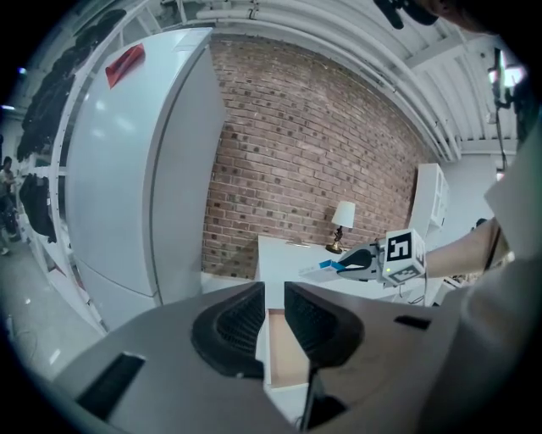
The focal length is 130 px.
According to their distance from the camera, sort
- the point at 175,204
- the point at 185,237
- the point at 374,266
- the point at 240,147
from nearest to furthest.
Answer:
the point at 374,266 → the point at 175,204 → the point at 185,237 → the point at 240,147

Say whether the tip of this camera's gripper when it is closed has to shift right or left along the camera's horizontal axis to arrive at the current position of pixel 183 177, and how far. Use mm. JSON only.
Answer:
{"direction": "left", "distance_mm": 338}

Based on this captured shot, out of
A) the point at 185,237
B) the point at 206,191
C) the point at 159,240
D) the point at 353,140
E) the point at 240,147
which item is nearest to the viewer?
the point at 159,240

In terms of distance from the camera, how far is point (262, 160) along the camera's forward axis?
0.812 m

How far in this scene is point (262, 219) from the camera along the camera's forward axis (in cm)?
89.3

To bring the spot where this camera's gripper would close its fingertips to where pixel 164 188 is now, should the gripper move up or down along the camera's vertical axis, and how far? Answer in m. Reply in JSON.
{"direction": "up", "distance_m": 0.139}

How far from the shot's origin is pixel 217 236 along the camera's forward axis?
867mm

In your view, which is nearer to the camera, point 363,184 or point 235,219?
point 235,219

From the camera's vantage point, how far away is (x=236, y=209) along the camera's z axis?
85.2cm

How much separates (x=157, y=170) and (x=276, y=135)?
0.764 meters

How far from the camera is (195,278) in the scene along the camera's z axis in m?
0.706

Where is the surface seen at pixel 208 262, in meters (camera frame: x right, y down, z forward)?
(-0.484, 0.350, 0.894)

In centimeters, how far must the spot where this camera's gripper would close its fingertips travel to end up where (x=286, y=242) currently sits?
77.7

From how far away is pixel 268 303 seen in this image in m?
0.332

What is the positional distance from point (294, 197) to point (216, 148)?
609 millimetres

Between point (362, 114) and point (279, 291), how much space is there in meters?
1.501

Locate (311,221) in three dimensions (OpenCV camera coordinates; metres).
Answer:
(0.302, 0.036, 0.952)

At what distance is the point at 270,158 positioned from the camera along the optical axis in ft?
2.684

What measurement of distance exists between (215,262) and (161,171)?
79.5cm

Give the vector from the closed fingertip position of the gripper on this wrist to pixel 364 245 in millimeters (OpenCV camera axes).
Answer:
(222, 17, 163)

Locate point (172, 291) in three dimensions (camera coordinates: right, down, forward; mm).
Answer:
(-413, 309, 408)

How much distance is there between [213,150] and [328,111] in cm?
91.9

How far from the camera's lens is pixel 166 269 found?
0.369 m

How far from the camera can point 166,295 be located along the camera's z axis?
1.178 feet

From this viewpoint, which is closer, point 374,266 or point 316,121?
point 374,266

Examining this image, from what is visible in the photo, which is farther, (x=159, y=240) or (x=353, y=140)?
(x=353, y=140)

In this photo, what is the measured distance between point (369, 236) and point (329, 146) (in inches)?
36.77
